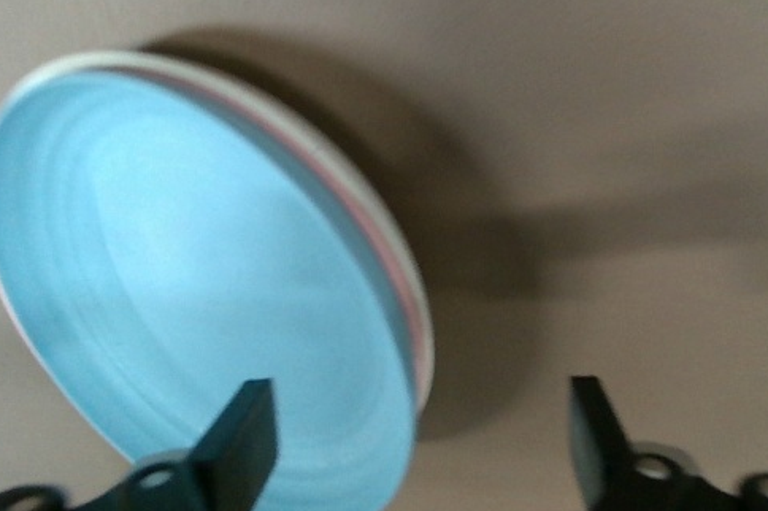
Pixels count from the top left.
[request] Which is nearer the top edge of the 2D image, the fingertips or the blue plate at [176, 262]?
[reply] the blue plate at [176, 262]
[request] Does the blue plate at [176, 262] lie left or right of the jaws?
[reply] left
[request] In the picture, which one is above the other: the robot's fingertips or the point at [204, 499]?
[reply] the robot's fingertips
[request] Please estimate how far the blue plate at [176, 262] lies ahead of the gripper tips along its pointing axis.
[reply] about 3 in
